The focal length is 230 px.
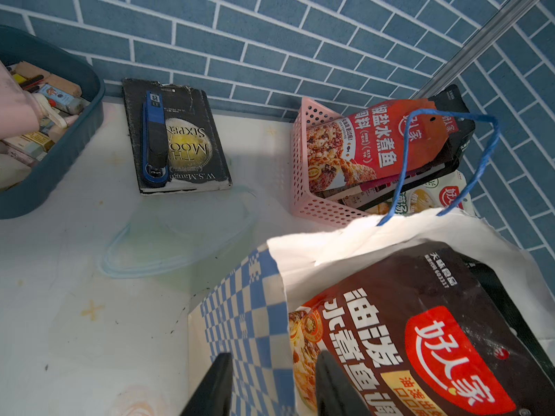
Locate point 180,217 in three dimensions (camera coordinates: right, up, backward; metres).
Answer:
(-0.158, -0.016, -0.376)

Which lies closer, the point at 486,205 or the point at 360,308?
the point at 360,308

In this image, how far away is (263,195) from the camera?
0.472 m

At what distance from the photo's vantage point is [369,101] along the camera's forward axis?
695 mm

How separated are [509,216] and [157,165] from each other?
80.5cm

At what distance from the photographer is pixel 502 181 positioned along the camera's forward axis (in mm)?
603

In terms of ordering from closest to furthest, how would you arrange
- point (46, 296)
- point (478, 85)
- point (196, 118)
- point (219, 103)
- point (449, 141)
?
point (46, 296) → point (449, 141) → point (196, 118) → point (219, 103) → point (478, 85)

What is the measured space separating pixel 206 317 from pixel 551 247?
0.764 metres

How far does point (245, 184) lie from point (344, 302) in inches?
11.43

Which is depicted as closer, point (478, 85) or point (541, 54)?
point (541, 54)

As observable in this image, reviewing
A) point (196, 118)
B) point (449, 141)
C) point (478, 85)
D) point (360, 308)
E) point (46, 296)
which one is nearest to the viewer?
point (360, 308)

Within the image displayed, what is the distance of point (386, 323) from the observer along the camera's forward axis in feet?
0.697

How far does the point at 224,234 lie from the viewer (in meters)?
0.395

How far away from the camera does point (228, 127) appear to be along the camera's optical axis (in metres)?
0.507

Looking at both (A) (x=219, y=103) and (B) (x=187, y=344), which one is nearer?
(B) (x=187, y=344)

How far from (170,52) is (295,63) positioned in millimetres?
246

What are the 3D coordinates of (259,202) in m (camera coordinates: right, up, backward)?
(-0.036, 0.007, -0.459)

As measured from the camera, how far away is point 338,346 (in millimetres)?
249

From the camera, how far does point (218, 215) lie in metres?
0.406

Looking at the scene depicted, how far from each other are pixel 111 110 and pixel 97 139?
6.3 centimetres

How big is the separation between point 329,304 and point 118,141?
40.3 centimetres

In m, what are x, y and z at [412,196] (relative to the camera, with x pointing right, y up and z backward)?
(0.309, 0.023, -0.542)

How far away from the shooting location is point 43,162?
272 mm
